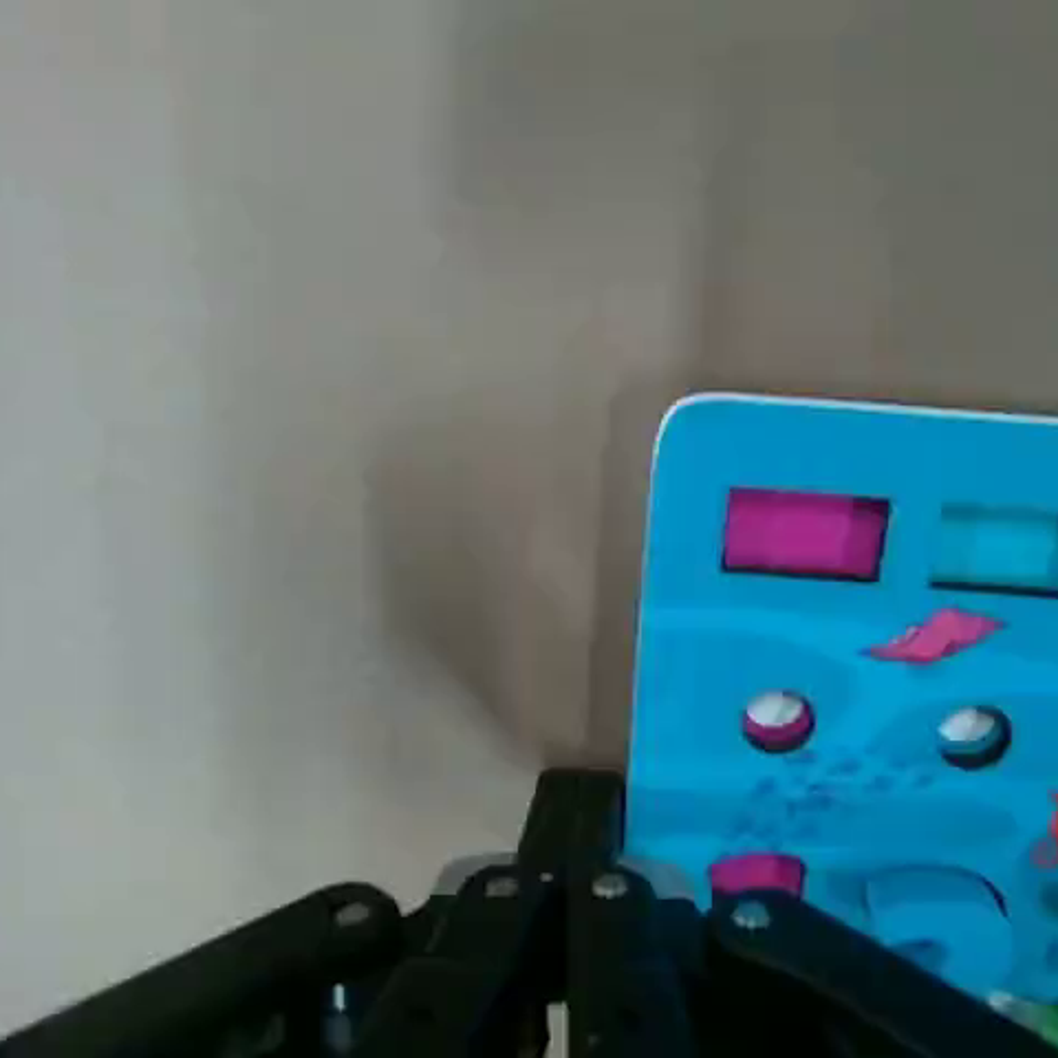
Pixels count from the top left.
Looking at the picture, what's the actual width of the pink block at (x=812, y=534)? 1.2 centimetres.
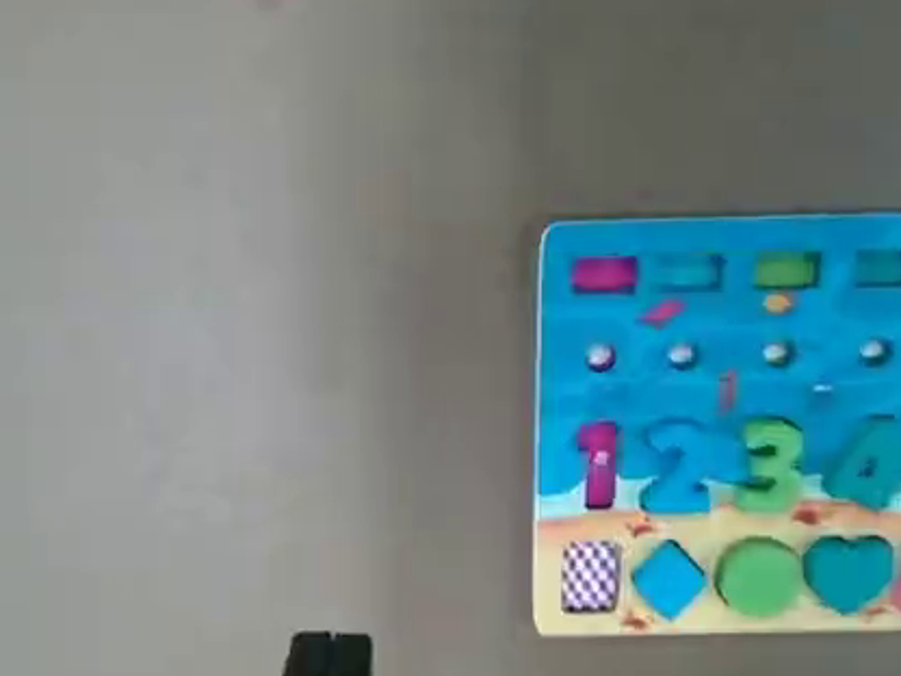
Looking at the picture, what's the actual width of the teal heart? 3.6 centimetres.
